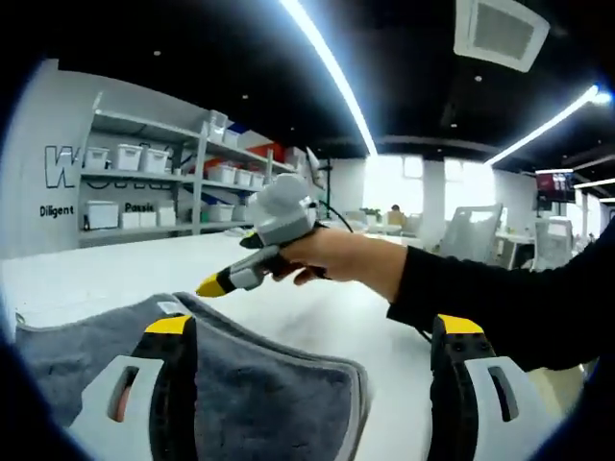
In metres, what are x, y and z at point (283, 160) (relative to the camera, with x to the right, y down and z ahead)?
(-0.662, -1.696, 4.768)

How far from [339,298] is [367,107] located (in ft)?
12.147

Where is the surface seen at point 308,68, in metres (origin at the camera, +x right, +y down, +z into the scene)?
(-0.027, -2.140, 2.079)

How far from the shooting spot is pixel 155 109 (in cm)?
177.4

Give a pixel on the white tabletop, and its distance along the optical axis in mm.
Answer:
[317, 317], 302 mm

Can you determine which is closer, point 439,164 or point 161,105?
point 161,105

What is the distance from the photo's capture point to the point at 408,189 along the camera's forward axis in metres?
4.947

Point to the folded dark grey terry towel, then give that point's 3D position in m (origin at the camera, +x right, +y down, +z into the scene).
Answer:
(250, 394), at (-0.052, 0.141, 0.127)

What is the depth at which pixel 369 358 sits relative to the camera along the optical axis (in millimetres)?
197

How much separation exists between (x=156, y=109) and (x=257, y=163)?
7.024ft

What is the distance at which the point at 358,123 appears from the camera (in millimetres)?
3305

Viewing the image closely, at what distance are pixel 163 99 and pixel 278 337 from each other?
3239mm

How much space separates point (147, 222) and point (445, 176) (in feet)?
20.209

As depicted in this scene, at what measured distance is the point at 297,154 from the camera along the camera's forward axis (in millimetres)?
4805

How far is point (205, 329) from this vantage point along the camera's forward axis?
0.210m

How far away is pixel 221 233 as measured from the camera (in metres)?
1.240

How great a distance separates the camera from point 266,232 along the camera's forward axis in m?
0.240

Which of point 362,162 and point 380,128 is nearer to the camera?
point 380,128

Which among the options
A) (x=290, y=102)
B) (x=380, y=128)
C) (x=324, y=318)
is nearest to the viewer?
(x=324, y=318)
